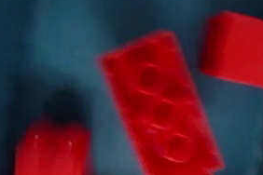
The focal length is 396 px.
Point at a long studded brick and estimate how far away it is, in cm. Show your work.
Location: (161, 117)
Edges: (126, 132), (201, 103)
Size in the image = sqrt((201 - 126)^2 + (132 - 103)^2) = 80 px
Actual size ≈ 3.5 cm
Distance from the camera = focal length * actual size / size in the image = 396 * 3.5 / 80 = 17.3 cm
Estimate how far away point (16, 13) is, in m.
0.17
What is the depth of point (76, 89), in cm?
20.2
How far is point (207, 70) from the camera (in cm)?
19.7
